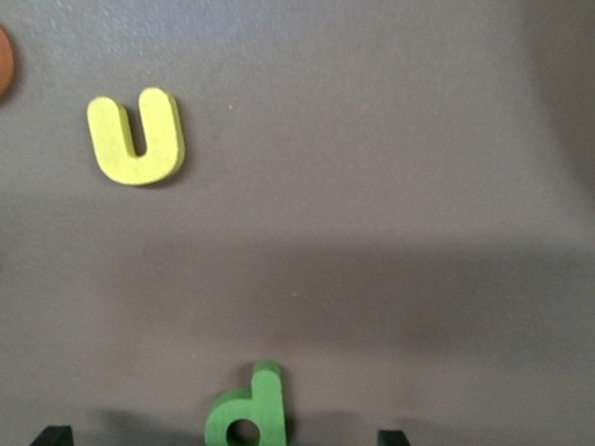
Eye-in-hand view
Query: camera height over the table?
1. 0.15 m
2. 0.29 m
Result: 1
